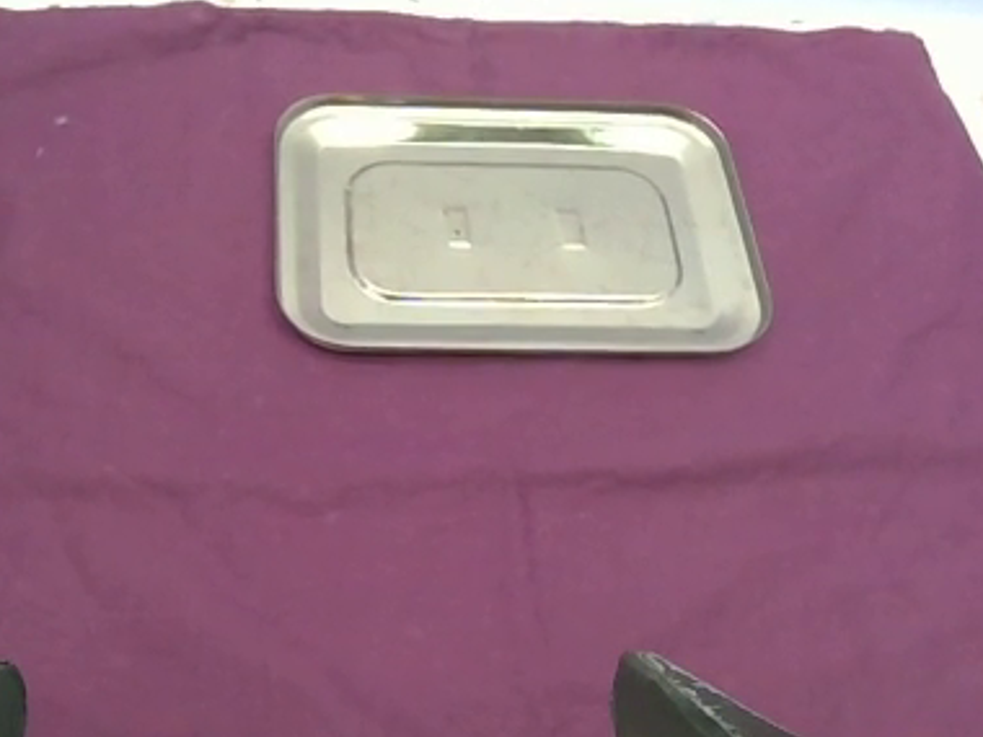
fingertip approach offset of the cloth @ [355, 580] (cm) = 18.1
